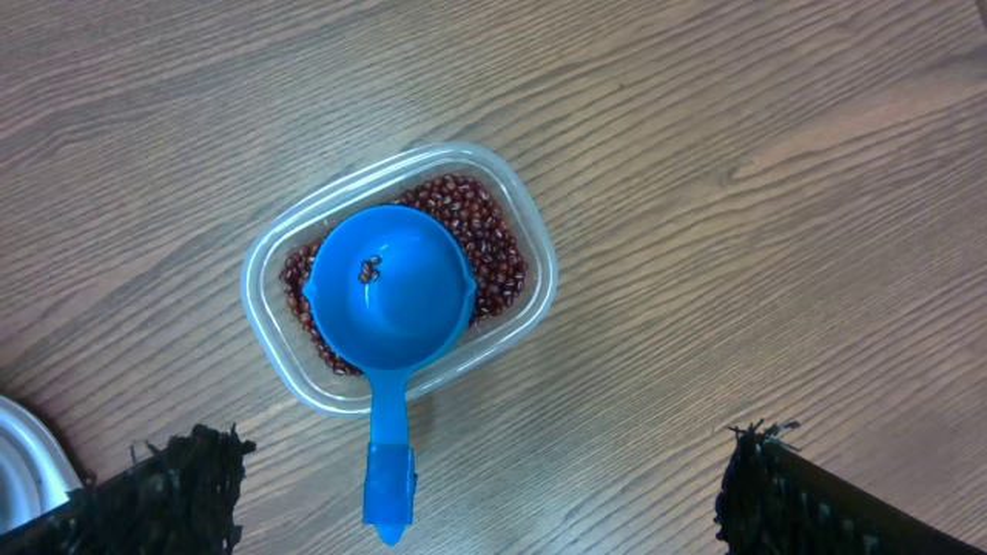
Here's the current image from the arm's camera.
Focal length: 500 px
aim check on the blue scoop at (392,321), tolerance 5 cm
Nope.
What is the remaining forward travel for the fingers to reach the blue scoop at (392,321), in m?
0.174
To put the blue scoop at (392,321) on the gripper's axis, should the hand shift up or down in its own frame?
down
